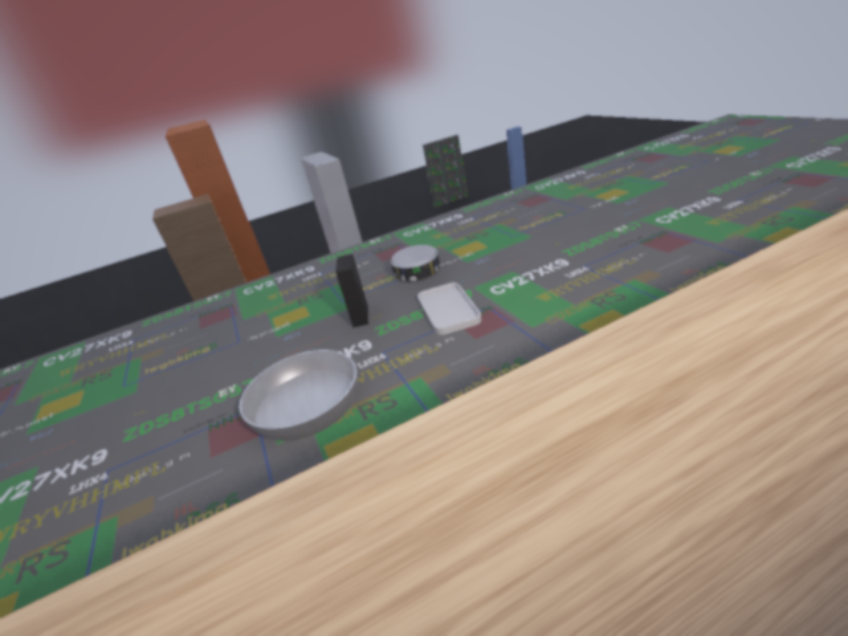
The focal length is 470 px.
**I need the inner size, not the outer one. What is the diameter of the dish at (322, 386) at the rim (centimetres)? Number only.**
13.7

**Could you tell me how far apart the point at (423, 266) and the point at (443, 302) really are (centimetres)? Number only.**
9.7

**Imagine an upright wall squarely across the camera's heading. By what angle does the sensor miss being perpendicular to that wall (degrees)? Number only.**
60

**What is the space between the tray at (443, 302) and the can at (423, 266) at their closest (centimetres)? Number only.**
5.4

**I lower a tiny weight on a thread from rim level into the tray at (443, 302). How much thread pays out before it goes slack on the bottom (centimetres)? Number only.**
0.8

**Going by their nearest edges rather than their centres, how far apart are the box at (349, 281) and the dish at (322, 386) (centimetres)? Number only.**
9.3

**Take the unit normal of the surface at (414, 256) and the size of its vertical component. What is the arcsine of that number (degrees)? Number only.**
89

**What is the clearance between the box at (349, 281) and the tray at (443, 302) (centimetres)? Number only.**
8.2

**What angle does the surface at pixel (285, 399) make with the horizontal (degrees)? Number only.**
0

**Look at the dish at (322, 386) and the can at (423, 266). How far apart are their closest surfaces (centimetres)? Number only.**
23.2

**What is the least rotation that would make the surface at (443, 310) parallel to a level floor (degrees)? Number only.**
0

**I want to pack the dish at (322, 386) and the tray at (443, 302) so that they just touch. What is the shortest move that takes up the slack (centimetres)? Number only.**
12.8

